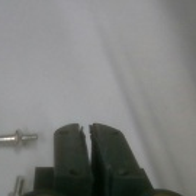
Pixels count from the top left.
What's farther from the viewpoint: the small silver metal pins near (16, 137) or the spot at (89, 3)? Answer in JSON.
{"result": "spot at (89, 3)"}

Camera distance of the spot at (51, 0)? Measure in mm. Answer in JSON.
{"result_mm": 183}

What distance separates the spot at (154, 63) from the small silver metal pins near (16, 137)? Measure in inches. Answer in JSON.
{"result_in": 3.2}

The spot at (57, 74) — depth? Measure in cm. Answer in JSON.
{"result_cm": 16.7}

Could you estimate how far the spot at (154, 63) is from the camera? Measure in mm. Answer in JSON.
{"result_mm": 173}

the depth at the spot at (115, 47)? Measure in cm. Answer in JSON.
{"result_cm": 17.5}

